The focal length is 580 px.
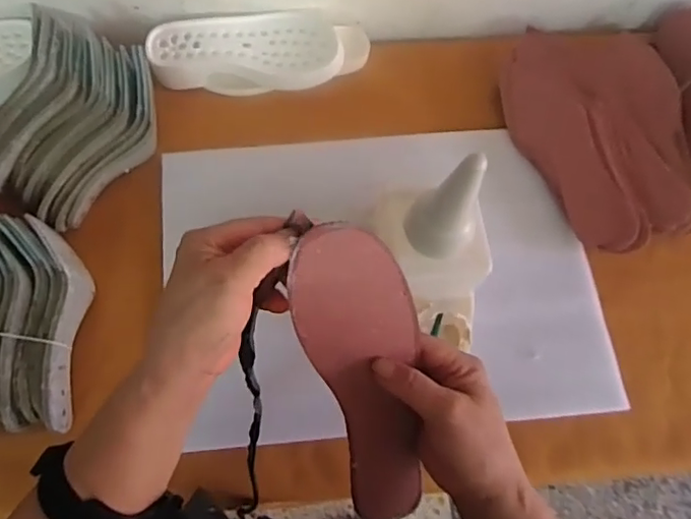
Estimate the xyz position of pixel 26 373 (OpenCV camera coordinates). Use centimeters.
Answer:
(-33.4, 12.0, 58.4)

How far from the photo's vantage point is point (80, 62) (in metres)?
0.688

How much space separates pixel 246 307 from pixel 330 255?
2.32 inches

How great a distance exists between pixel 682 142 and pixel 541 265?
0.254 meters

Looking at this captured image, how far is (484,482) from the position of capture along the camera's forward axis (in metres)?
0.353

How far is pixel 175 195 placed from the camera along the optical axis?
728 millimetres

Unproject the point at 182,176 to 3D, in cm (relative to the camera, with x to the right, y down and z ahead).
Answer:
(-20.8, -10.5, 72.7)

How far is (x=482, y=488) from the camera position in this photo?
35.5 centimetres

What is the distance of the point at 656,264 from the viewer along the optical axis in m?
0.723

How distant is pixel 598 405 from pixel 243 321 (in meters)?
0.491

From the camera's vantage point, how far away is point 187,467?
0.606 meters

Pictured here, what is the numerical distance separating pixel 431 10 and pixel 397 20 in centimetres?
4.8

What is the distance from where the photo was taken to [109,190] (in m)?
0.729

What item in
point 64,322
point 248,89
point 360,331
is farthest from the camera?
point 248,89

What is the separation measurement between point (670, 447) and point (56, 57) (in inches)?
32.95

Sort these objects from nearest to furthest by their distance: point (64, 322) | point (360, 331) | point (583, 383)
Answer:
point (360, 331)
point (64, 322)
point (583, 383)

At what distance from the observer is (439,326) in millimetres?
651

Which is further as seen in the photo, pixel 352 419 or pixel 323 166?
pixel 323 166

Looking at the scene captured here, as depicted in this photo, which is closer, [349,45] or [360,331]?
[360,331]

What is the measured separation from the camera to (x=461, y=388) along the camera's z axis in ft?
1.207

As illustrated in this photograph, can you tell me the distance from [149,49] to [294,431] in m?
0.520

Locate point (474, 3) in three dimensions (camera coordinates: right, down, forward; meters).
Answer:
(0.173, -0.348, 0.814)

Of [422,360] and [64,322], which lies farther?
[64,322]
